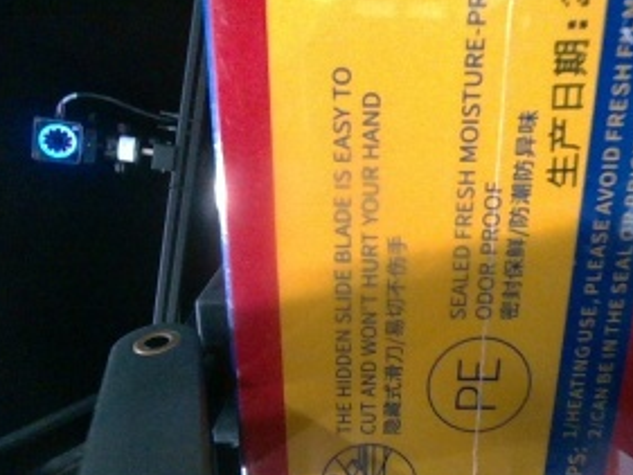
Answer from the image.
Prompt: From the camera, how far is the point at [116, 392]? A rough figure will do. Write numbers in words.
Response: seven centimetres

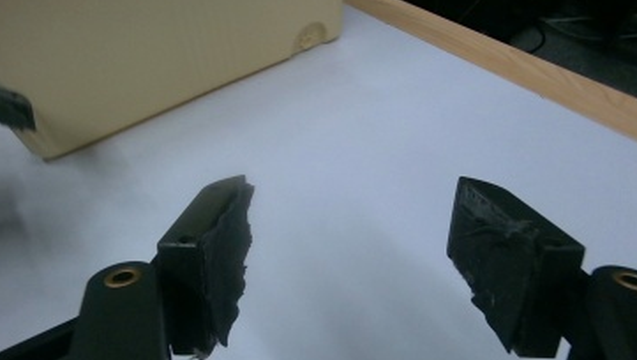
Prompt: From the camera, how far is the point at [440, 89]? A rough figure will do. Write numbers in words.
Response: thirty-eight centimetres

